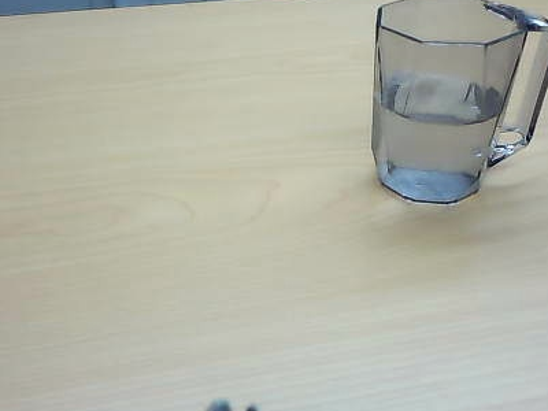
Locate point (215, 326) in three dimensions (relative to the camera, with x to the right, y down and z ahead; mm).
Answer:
(-27, 56, 293)

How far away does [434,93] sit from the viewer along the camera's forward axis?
0.319m

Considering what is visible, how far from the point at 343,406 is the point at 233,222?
135mm

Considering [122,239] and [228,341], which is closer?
[228,341]

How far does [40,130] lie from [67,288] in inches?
6.96

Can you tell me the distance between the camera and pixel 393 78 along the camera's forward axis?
12.85 inches

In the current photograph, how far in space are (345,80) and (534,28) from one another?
0.201 meters

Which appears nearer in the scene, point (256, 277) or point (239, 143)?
point (256, 277)

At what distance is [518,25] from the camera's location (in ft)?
1.056

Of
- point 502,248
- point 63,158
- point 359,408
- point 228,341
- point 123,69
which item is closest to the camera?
point 359,408

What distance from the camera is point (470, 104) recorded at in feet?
1.050

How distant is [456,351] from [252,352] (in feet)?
0.297

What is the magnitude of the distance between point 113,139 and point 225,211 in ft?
0.405

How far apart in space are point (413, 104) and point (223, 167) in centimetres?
13.5

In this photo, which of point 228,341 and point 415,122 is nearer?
point 228,341

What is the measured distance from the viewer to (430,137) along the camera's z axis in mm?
336

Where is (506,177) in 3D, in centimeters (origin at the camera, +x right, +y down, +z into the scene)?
(14.6, -1.8, 38.7)

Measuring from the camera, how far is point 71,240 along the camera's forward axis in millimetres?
350

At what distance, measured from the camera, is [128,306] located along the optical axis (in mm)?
306

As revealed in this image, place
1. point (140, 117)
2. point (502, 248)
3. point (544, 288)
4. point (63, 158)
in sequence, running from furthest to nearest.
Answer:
point (140, 117), point (63, 158), point (502, 248), point (544, 288)

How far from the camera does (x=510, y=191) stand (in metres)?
0.374

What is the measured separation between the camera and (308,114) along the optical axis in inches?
18.19

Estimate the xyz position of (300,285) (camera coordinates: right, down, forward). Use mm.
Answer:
(13, 40, 313)
